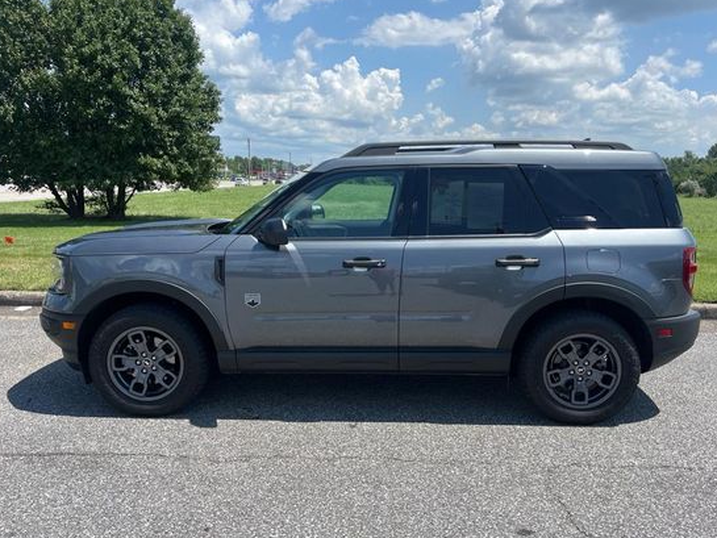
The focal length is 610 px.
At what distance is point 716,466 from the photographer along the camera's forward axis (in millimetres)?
3539

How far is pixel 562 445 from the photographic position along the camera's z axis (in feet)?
12.6

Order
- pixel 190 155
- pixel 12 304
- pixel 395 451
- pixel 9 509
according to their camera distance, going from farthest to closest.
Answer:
pixel 190 155 → pixel 12 304 → pixel 395 451 → pixel 9 509

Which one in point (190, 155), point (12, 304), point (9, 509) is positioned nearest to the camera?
point (9, 509)

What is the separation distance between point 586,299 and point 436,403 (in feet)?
4.33

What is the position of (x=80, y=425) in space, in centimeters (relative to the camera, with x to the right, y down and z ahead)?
(-186, 105, 409)

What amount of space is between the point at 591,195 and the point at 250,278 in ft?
7.83

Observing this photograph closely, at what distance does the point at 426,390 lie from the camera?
15.8ft

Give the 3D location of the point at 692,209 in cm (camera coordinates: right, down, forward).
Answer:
(2402, -425, 4342)

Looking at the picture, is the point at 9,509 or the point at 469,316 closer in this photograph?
the point at 9,509

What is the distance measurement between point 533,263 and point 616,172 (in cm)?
88

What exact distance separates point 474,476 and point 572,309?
4.76 ft

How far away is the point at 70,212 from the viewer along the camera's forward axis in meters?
21.7

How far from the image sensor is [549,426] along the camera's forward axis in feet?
13.6

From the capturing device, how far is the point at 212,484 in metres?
3.31

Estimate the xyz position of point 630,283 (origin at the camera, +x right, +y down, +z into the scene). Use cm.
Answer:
(182, 10, 402)

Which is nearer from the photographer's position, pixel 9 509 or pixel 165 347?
pixel 9 509

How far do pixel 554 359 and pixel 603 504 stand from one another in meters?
1.22

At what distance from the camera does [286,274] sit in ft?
13.4

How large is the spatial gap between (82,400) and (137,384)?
0.59 metres

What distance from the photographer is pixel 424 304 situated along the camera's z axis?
407cm

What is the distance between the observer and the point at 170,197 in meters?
47.2

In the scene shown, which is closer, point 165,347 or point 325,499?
point 325,499
